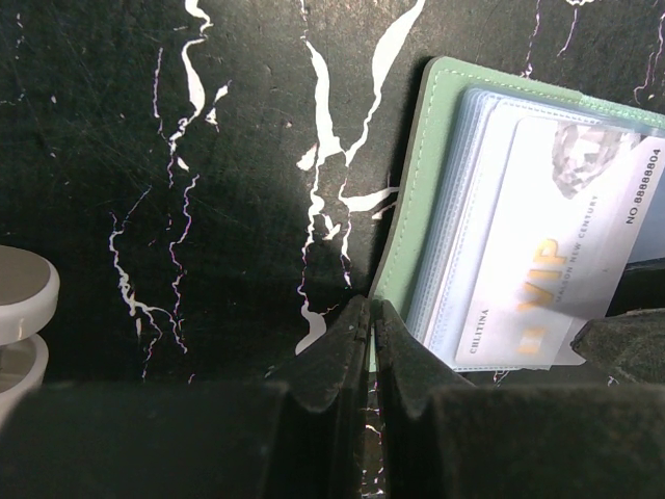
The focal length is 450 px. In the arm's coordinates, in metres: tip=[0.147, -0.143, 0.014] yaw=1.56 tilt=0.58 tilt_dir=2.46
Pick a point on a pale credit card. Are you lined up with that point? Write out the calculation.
Pale credit card: at (582, 171)
Where the gripper would land: (368, 304)
Gap right in the picture ≈ 0.065 m
Gap up in the picture ≈ 0.044 m
Picture right, in the arm's axes = (cos(yaw), sin(yaw)) = (cos(1.56), sin(1.56)) = (0.011, 1.000)
Picture up, in the arm's axes = (-sin(yaw), cos(yaw)) = (-1.000, 0.011)
Move = gap right · picture right + gap up · picture up = 0.065 · (0.011, 1.000) + 0.044 · (-1.000, 0.011) = (-0.043, 0.065) m
Target = tip + move = (0.147, -0.143) + (-0.043, 0.065) = (0.104, -0.078) m
Length of the move = √((-0.043)² + 0.065²) = 0.078 m
Lined up (within 0.02 m)? 0.078 ≥ 0.02, so no
